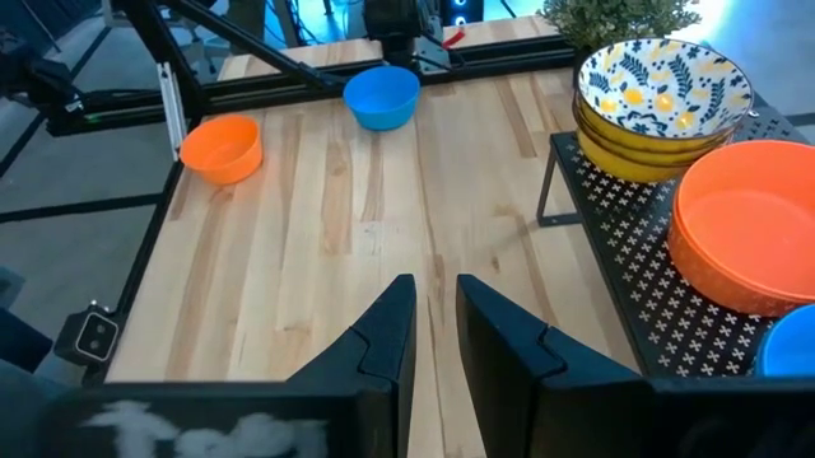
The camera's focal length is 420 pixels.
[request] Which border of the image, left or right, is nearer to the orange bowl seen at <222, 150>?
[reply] left
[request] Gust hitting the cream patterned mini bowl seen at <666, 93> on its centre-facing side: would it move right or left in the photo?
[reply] right
